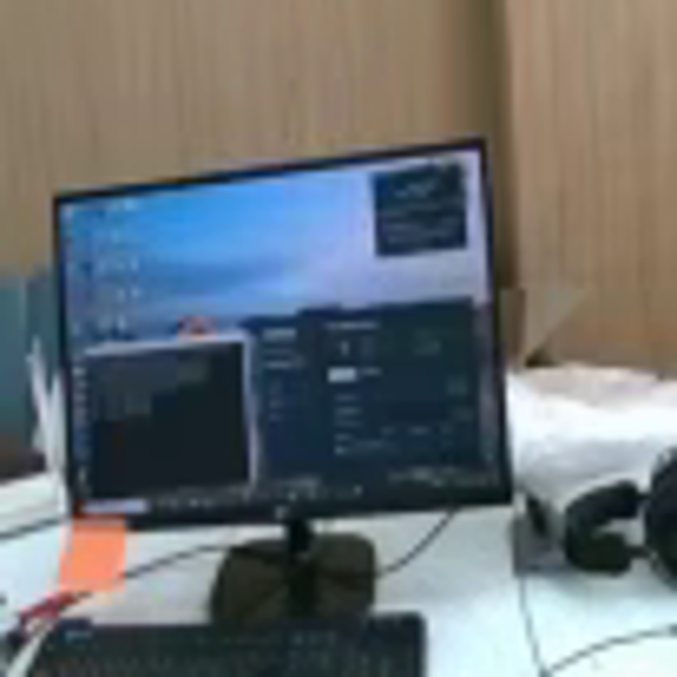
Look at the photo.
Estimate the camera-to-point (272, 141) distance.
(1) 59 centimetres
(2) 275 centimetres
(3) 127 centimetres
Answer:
2
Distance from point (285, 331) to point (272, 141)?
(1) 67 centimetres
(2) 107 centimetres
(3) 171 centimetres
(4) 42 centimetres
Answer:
3
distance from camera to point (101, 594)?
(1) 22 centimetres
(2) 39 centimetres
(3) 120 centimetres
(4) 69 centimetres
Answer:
3
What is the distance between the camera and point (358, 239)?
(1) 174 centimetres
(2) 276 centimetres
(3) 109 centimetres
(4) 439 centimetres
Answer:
3
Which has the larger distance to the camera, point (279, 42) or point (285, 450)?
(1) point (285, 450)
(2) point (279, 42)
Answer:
2
